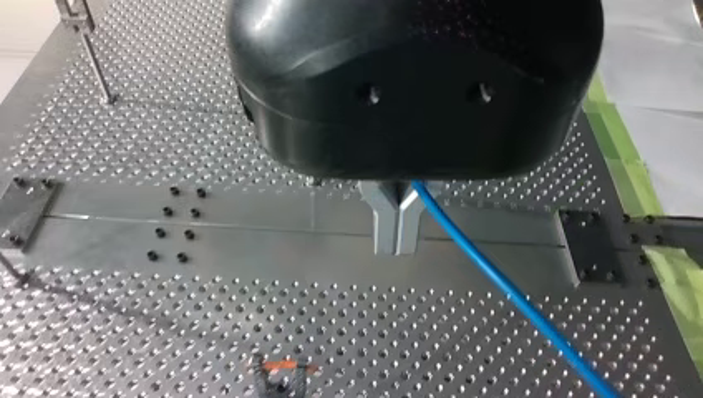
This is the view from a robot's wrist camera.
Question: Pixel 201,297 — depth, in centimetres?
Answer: Around 50 centimetres.

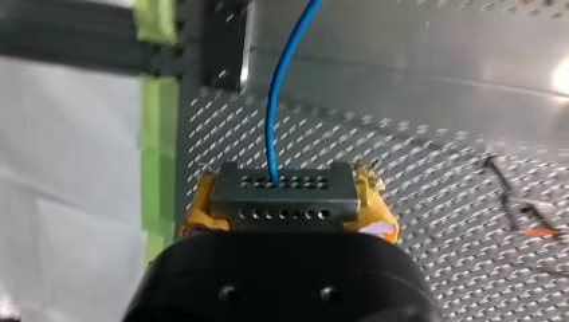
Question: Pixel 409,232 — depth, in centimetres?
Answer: Around 48 centimetres.

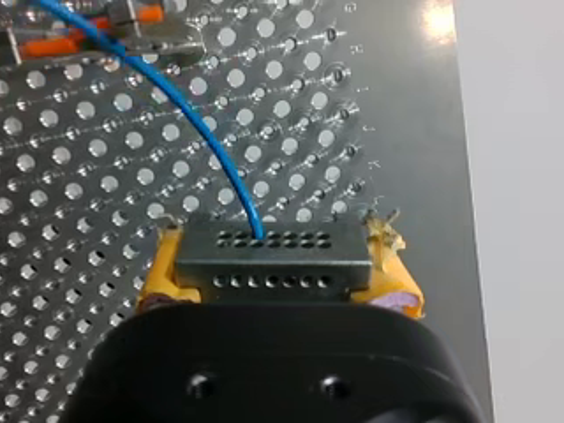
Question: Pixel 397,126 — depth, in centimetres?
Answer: Around 28 centimetres.

